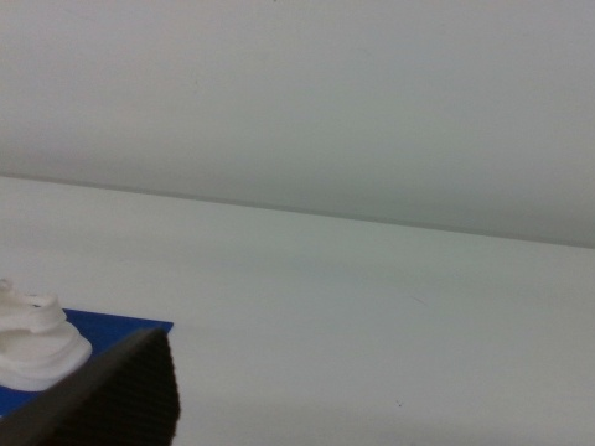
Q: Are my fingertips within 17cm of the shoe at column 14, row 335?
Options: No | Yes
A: No
